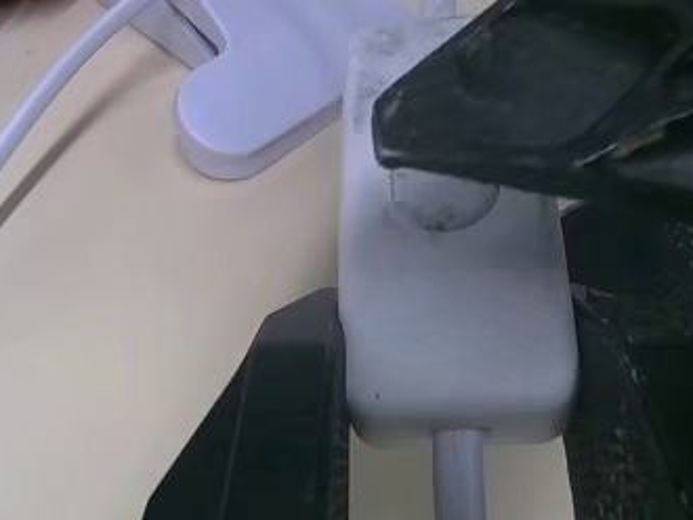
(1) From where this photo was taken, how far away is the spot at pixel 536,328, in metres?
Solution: 0.084 meters
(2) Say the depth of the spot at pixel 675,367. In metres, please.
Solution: 0.074 meters
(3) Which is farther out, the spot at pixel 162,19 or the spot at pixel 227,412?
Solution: the spot at pixel 162,19
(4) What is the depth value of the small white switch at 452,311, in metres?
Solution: 0.085 meters
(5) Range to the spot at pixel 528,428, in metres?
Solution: 0.085 meters
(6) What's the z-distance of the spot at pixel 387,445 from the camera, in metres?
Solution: 0.091 meters
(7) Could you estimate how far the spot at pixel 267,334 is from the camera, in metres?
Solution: 0.086 meters
